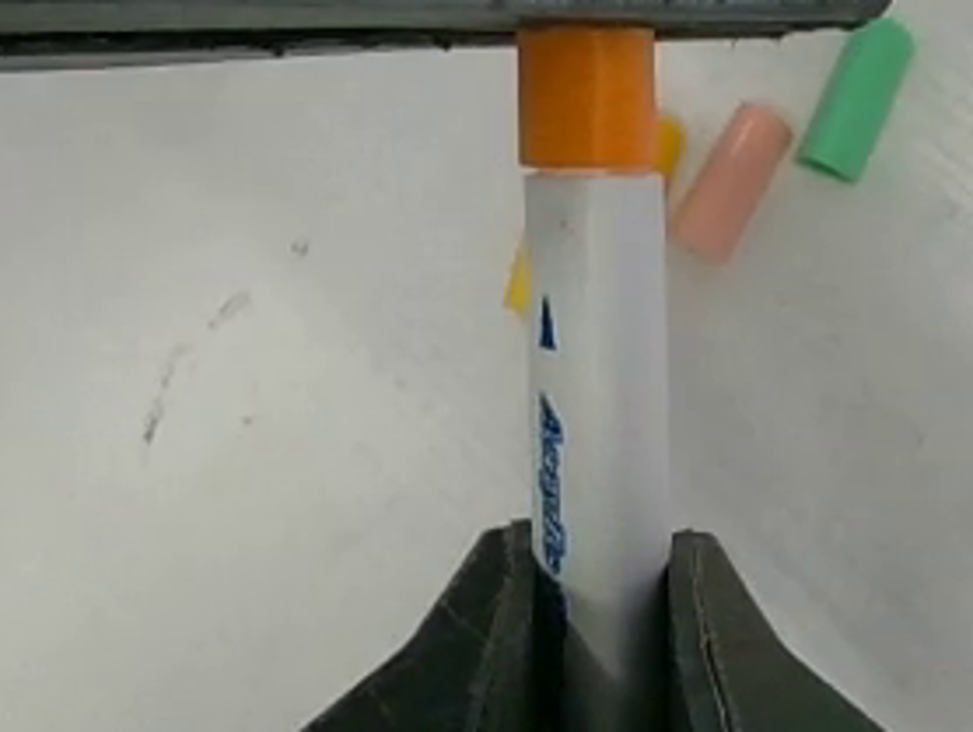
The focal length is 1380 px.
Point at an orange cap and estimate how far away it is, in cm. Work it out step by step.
Location: (582, 78)
Edges: (519, 98), (652, 98)
Span in the image = 652 - 519 = 133 px
Real span ≈ 1.1 cm
Distance = focal length × real span / span in the image = 1380 × 1.1 / 133 = 11.4 cm
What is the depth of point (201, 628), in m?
0.300
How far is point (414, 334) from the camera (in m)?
0.291
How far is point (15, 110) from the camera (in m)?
0.336
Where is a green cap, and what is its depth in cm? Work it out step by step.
Location: (873, 64)
Edges: (826, 171), (892, 20)
Span in the image = √((892 - 826)² + (171 - 20)²) = 165 px
Real span ≈ 3.1 cm
Distance = focal length × real span / span in the image = 1380 × 3.1 / 165 = 25.9 cm
